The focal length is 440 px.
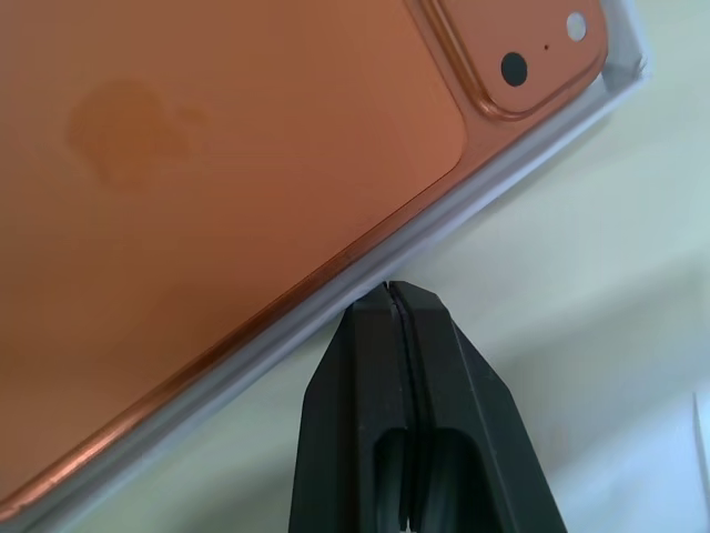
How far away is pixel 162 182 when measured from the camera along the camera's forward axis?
0.08 meters

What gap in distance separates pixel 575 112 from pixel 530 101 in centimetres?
1.3

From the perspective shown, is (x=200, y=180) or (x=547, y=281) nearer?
(x=200, y=180)

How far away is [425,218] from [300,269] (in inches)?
1.09

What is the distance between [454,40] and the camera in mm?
89

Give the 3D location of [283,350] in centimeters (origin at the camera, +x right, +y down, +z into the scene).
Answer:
(-1.3, 1.6, 8.5)

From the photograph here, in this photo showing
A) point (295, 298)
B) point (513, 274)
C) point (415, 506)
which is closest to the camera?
point (415, 506)

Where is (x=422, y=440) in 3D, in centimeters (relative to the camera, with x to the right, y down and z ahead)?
(1.0, 2.4, 6.0)

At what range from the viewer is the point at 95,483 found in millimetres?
80

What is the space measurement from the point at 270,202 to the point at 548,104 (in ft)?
0.21

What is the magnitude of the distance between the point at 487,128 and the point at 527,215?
3.0 cm

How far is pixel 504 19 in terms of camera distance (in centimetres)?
9.1

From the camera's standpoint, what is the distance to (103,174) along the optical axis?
0.07 meters

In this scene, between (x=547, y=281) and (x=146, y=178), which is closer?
(x=146, y=178)

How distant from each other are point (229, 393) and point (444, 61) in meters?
0.08

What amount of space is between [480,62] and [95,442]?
0.11 m

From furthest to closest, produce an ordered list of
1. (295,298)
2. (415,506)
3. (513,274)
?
(513,274) → (295,298) → (415,506)

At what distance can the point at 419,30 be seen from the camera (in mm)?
88

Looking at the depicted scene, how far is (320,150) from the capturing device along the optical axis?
8.3cm

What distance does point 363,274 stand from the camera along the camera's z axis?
3.43 inches

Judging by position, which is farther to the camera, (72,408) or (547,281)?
(547,281)

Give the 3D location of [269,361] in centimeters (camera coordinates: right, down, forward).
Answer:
(-1.6, 1.8, 8.5)

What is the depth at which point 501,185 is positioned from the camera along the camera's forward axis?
0.10 meters
